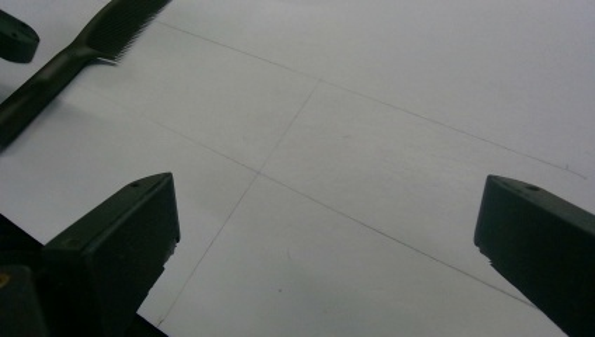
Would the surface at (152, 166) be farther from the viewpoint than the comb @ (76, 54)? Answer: no
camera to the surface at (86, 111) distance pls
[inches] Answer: ~9.7 inches
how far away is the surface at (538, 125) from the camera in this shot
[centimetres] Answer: ~21.1 centimetres
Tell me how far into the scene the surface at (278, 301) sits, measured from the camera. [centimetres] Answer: ~17.2 centimetres
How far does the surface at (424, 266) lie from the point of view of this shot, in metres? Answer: ~0.175 metres
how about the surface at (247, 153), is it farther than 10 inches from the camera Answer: no
